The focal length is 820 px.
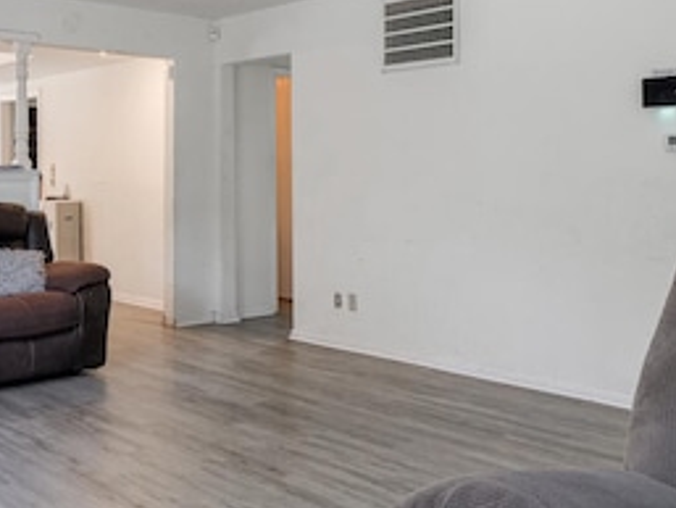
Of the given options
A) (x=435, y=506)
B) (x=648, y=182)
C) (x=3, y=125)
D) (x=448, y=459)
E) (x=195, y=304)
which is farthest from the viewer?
(x=3, y=125)

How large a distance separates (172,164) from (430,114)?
7.19 ft

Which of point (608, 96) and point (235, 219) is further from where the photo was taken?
point (235, 219)

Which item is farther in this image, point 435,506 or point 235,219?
point 235,219

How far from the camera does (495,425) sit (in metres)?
4.01

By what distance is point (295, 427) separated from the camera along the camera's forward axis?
153 inches

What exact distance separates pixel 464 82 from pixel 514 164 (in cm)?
58

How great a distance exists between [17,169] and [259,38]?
205cm

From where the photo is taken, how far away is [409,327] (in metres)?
5.32

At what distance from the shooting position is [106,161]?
24.6 ft

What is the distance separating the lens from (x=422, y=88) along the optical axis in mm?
5083

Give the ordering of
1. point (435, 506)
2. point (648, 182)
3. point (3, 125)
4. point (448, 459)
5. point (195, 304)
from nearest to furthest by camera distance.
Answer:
point (435, 506) < point (448, 459) < point (648, 182) < point (195, 304) < point (3, 125)

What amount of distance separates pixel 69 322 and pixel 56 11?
2286 millimetres

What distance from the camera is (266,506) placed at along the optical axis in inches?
117

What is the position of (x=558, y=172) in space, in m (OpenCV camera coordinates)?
(1.17, -0.46, 4.55)

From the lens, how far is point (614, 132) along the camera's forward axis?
14.2 feet

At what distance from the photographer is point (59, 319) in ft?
14.9

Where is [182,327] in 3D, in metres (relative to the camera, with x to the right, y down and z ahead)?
(-1.22, 0.56, 6.30)

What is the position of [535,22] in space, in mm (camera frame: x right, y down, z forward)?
(1070, -1289, 4549)

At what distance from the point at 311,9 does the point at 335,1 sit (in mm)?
226

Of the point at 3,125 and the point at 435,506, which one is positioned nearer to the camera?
the point at 435,506

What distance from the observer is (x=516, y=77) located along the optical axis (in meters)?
4.65

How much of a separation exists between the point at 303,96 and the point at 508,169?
172cm
